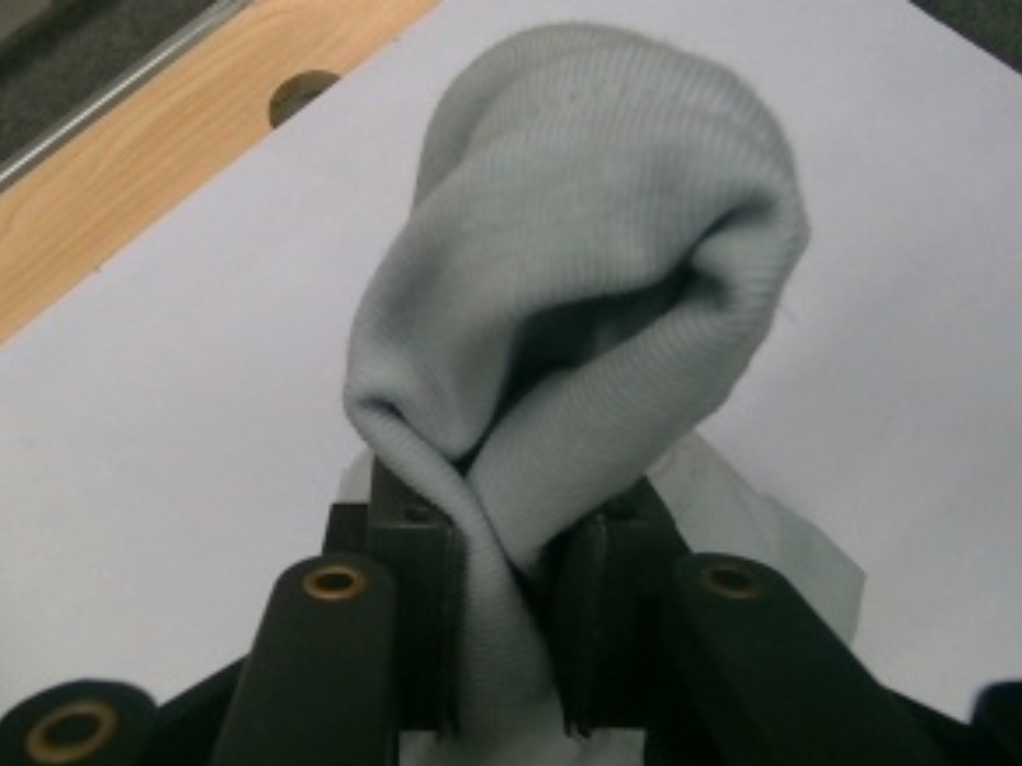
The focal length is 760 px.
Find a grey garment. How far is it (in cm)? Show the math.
Pixel: (561, 323)
Opposite edges: (360, 302), (678, 440)
Size in pixels = √((678 - 360)² + (440 - 302)²) = 347 px
True size ≈ 3.7 cm
Distance = focal length × true size / size in pixels = 760 × 3.7 / 347 = 8.1 cm
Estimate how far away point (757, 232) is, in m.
0.07
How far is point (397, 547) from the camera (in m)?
0.08
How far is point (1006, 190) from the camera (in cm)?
34.2
